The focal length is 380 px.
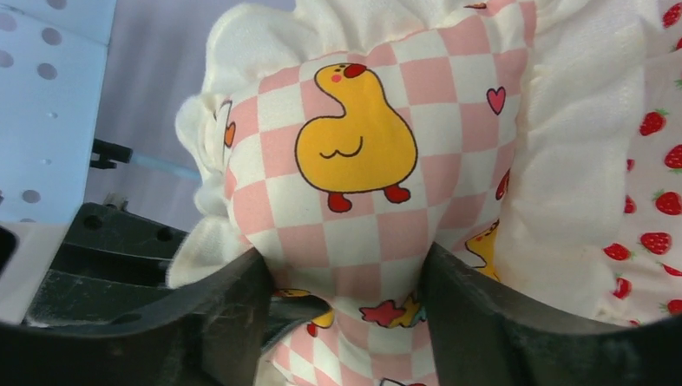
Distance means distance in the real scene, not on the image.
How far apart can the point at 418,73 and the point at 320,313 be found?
95 mm

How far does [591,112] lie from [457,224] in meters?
0.06

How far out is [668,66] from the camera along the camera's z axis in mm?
258

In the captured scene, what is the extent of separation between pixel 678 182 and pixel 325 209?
262 millimetres

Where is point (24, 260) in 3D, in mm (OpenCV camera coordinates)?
(-141, 30, 168)

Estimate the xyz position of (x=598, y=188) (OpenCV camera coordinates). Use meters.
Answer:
(0.098, -0.002, 0.139)

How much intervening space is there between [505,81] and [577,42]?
32 millimetres

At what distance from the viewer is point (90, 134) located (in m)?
0.51

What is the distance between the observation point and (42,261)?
6.58 inches

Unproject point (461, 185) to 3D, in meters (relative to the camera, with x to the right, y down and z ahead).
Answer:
(0.040, -0.003, 0.124)

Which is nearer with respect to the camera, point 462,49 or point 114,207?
point 462,49

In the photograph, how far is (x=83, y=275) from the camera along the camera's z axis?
0.17 m

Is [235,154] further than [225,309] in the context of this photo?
Yes

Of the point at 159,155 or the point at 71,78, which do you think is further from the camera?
the point at 159,155

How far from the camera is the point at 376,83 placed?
0.394 ft

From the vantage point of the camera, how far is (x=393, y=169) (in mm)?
118

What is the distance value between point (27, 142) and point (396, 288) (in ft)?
1.87

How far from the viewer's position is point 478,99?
121 millimetres

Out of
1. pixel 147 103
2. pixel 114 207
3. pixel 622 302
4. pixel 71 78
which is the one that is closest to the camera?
pixel 114 207

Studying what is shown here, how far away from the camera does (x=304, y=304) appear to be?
0.14 meters

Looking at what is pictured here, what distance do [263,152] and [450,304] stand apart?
0.07 metres

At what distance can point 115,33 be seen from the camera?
1.995 feet

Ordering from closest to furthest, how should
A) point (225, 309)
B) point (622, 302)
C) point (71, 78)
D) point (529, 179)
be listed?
point (225, 309), point (529, 179), point (622, 302), point (71, 78)
